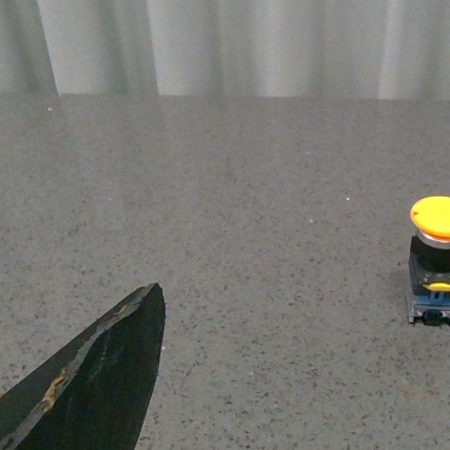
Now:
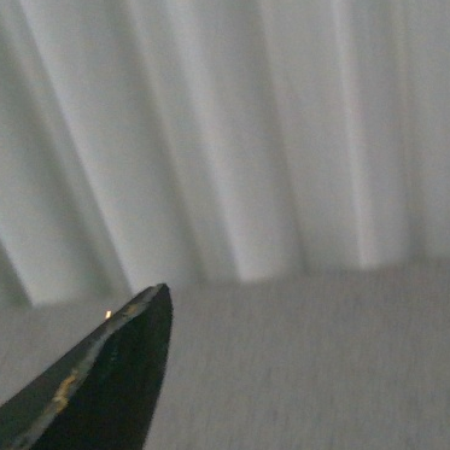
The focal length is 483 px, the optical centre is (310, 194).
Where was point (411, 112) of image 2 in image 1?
out of view
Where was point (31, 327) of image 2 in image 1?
[56, 107]
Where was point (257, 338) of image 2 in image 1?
[282, 128]
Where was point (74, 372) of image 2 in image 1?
on the gripper
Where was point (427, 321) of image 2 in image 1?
[439, 131]
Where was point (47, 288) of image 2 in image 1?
[73, 77]
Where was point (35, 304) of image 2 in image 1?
[61, 94]
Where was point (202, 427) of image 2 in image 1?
[236, 169]
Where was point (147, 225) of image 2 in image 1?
[185, 23]
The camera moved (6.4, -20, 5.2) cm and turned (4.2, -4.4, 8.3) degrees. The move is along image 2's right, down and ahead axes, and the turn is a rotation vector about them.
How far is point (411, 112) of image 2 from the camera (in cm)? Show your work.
Same point in image 1: out of view, so can't triangulate
Depth ≈ 56.5 cm
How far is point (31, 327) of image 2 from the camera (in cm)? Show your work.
Same point in image 1: (56, 107)
Lens distortion: small
With the camera's turn undone = (56, 107) rotated by (-4.2, 4.4, -8.3) degrees = (96, 179)
Disparity in y = 179 - 327 = -148 px
Pixels from centre = 179 - 194 = -15 px
Depth = (focal length × move down - pixels from centre × move ahead) / disparity = (483 × (-20) - (-15) × 5.2) / (-148) = (-9660 - (-78)) / (-148) = -9582 / (-148) = 64.7 cm
